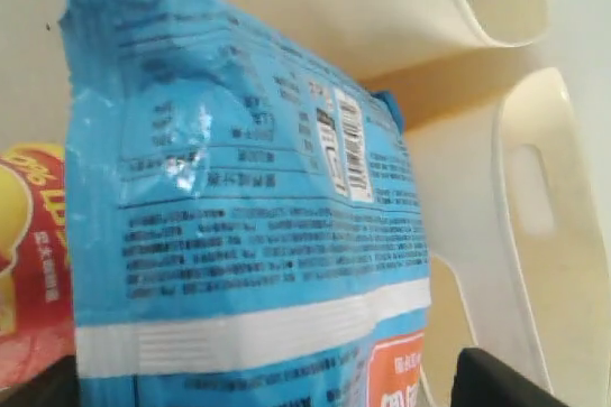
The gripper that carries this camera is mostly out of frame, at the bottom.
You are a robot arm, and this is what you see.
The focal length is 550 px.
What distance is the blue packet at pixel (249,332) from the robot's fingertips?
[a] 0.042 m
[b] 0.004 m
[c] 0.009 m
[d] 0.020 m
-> a
